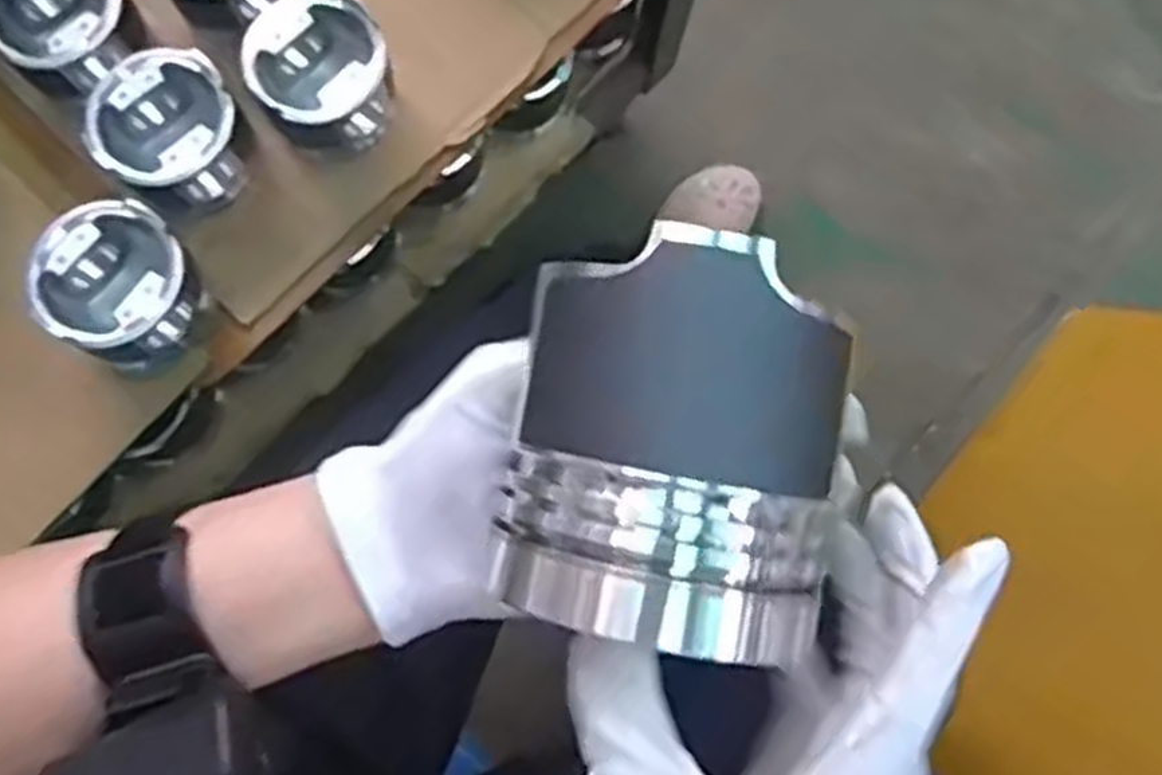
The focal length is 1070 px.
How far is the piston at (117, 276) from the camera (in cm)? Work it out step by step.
Endpoints: (24, 289), (205, 289)
Actual size ≈ 12.7 cm
Apparent size = 205 - 24 = 181 px
Distance from the camera = focal length * actual size / apparent size = 1070 * 12.7 / 181 = 75.1 cm
